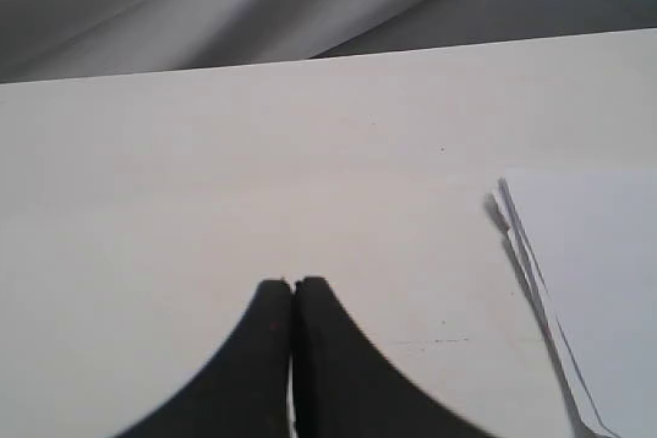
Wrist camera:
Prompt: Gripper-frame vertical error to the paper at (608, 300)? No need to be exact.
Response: Down: 10 centimeters.

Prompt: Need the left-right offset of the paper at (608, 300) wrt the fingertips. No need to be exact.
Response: Right: 17 centimeters.

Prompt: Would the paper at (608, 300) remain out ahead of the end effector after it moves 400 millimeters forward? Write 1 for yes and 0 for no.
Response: 0

